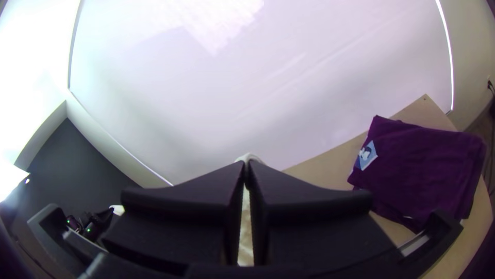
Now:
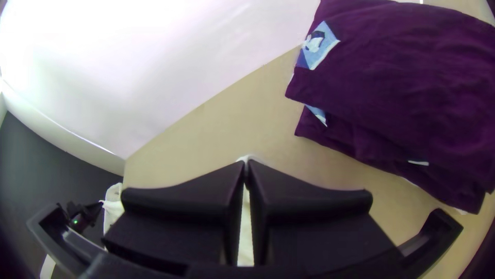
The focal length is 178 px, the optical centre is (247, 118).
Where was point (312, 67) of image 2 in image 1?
[362, 169]
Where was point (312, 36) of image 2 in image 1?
[365, 150]
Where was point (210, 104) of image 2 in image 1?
[289, 172]
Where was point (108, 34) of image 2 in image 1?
[208, 103]
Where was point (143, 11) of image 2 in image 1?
[243, 94]
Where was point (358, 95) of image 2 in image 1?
[381, 186]
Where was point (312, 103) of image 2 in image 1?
[360, 187]
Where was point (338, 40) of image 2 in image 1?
[377, 155]
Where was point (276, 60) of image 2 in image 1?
[340, 146]
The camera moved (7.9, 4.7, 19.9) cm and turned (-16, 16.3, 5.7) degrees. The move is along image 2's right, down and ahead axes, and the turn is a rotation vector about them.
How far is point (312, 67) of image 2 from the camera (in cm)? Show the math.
Same point in image 1: (362, 169)
Lens distortion: too large to triangulate
Estimated depth ~ 18.1 cm
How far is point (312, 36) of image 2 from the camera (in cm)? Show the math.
Same point in image 1: (365, 150)
Lens distortion: too large to triangulate
Estimated depth ~ 19.1 cm
